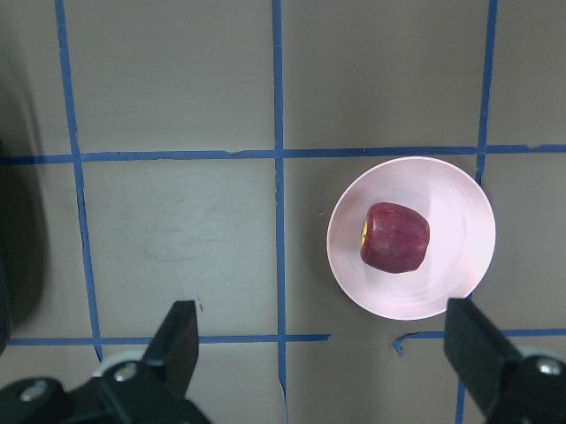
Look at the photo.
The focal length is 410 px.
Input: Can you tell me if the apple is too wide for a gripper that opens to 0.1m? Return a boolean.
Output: False
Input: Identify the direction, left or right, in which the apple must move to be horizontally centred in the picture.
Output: Left
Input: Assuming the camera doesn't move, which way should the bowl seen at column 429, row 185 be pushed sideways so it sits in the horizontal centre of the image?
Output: Left
